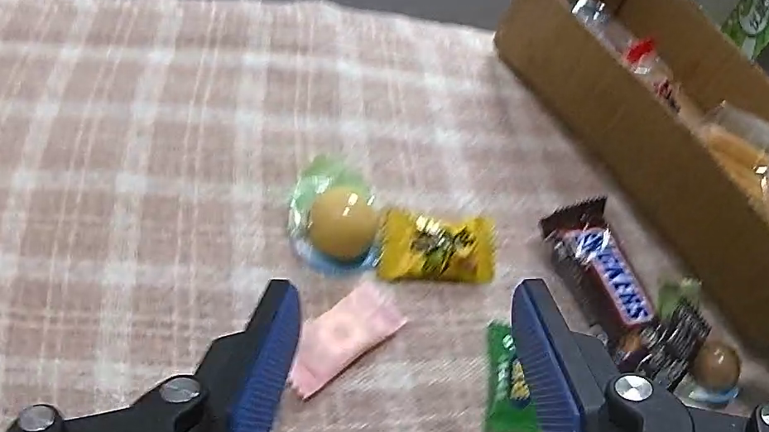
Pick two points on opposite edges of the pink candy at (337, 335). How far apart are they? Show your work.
True size ≈ 2.0 cm
Edges: (321, 314), (357, 361)
Size in the image = √((357 − 321)² + (361 − 314)²) = 59 px
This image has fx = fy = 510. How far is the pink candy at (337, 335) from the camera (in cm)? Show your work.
Depth = focal length × true size ÷ size in the image = 510 × 2.0 ÷ 59 = 17.3 cm
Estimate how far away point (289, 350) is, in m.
0.103
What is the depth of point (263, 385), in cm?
8.5
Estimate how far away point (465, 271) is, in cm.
19.5
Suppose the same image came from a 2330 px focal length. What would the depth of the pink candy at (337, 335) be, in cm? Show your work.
Depth = focal length × true size ÷ size in the image = 2330 × 2.0 ÷ 59 = 79.0 cm
